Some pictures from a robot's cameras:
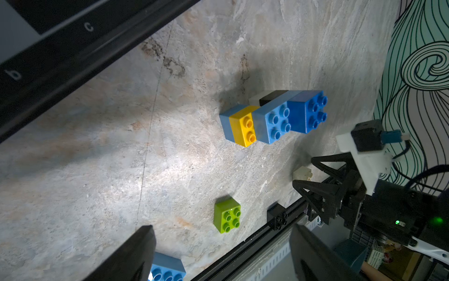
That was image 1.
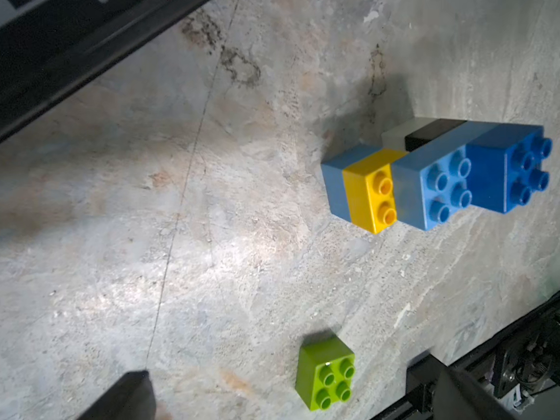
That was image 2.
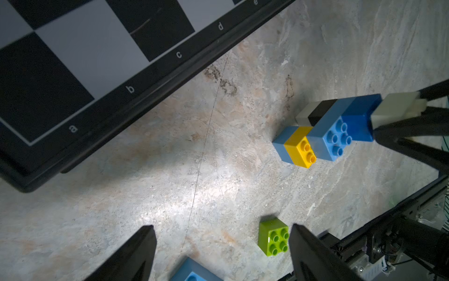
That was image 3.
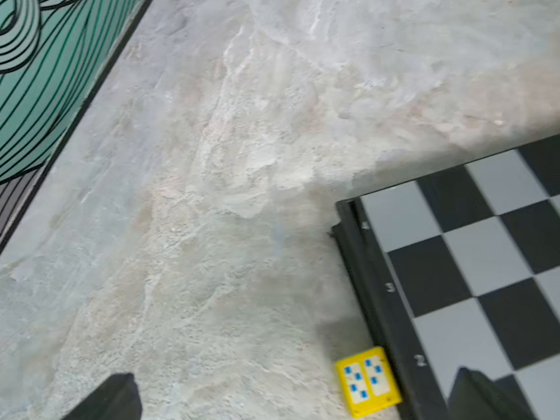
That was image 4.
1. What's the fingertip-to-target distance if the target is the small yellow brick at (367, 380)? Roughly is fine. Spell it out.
eleven centimetres
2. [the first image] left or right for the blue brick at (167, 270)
left
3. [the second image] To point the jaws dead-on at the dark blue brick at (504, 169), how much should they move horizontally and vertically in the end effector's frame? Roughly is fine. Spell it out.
right ten centimetres, up three centimetres
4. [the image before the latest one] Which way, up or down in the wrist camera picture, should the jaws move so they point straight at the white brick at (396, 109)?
up
